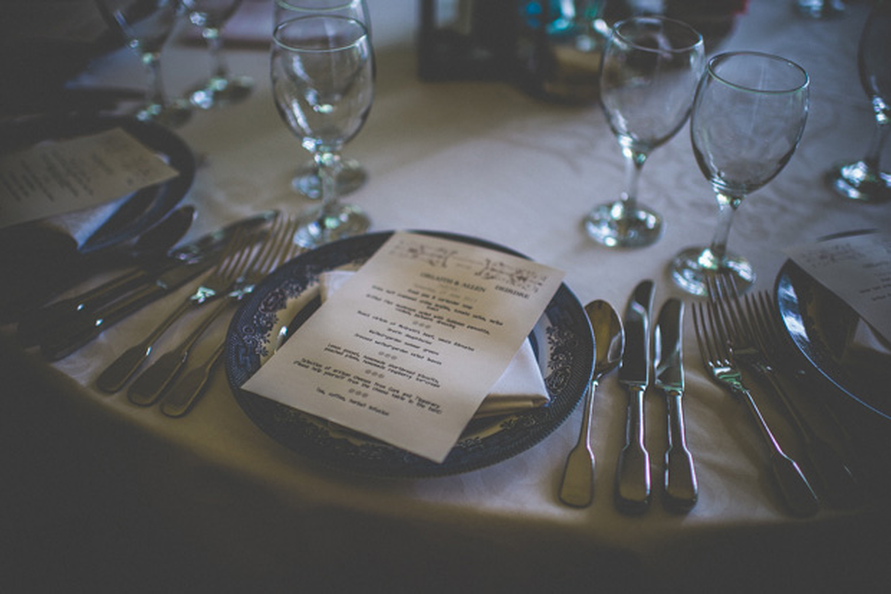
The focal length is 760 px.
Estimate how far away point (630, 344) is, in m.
0.576
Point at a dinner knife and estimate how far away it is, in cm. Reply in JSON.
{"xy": [130, 282], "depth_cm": 61.8}
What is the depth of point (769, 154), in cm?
59.7
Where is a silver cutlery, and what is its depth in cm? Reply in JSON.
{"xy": [635, 404], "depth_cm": 52.9}
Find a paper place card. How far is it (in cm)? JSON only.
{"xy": [413, 343], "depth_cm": 54.8}
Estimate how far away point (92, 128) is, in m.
0.777
